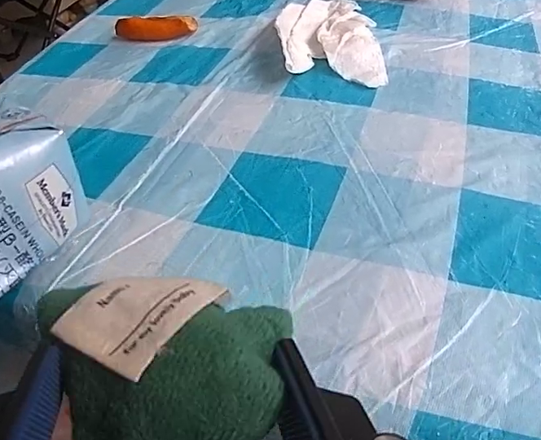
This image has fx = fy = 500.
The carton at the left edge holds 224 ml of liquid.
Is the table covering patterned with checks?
Yes, the table covering has a checked pattern.
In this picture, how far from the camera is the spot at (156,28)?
approximately 14.1 in
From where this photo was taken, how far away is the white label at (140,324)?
approximately 4.2 in
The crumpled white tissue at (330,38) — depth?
approximately 12.3 in
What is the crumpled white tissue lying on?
It is lying on the plastic-covered tablecloth.
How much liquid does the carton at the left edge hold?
224 ml
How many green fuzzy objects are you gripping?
Just one.
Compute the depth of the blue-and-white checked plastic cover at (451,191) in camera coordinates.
approximately 8.5 in
